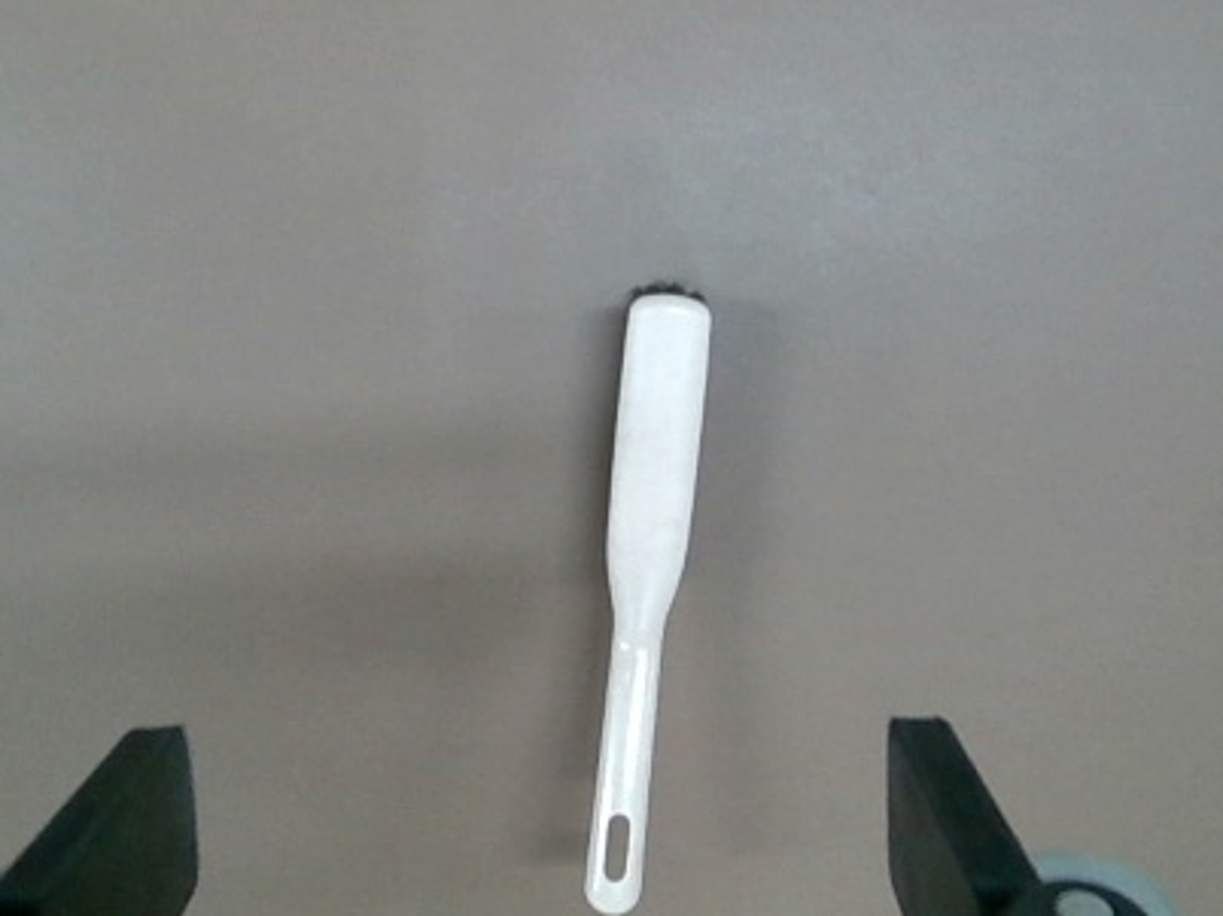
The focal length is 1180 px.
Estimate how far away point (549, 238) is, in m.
0.59
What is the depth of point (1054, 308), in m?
0.59
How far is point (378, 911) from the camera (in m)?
0.61
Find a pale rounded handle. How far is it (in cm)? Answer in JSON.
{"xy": [616, 871], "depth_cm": 57.8}
